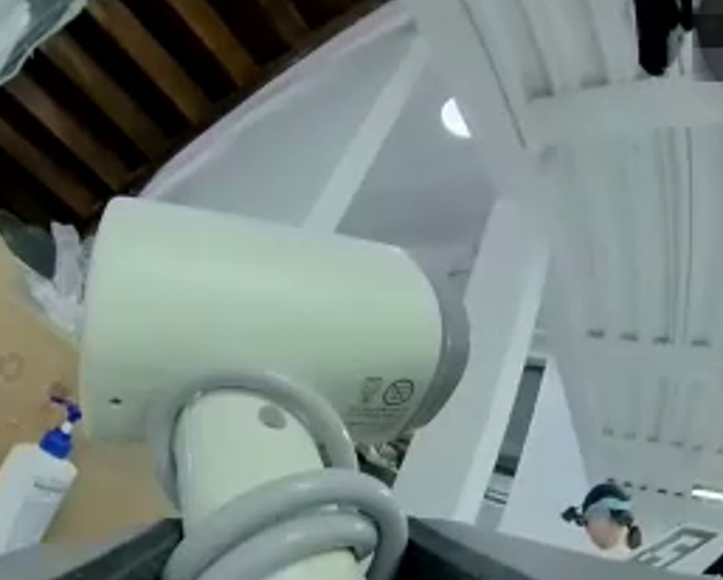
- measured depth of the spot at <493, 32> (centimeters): 147.7
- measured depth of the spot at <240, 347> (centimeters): 10.9
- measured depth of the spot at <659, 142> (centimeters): 172.4
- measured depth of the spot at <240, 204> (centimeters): 134.7
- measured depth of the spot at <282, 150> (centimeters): 143.9
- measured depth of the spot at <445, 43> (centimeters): 151.9
